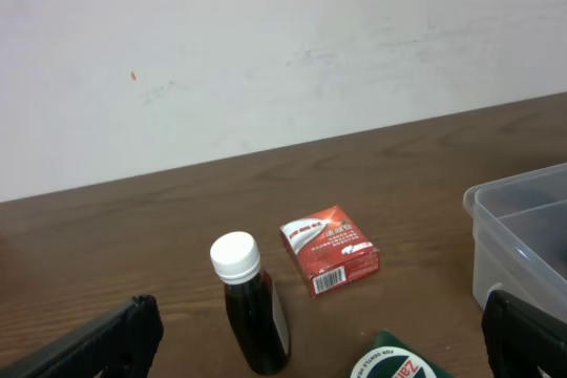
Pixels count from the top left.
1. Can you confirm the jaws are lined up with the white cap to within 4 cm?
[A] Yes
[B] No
B
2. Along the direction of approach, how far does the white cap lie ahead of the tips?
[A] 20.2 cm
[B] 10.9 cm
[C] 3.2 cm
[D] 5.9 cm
B
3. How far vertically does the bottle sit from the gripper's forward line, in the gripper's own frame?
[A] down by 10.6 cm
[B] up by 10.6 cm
A
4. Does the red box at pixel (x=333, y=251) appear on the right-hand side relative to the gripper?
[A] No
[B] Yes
B
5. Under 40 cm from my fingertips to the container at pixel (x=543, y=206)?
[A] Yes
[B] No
A
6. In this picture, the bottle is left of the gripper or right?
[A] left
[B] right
A
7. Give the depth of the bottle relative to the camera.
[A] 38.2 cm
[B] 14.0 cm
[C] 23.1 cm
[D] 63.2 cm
C
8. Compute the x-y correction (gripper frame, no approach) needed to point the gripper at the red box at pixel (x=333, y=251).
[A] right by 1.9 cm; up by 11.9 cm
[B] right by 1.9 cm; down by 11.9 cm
B
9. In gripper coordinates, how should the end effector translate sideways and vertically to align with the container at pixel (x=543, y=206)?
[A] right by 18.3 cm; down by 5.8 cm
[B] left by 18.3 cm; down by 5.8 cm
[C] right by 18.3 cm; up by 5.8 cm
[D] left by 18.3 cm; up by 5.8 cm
A
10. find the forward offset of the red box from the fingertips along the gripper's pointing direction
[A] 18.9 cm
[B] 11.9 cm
A
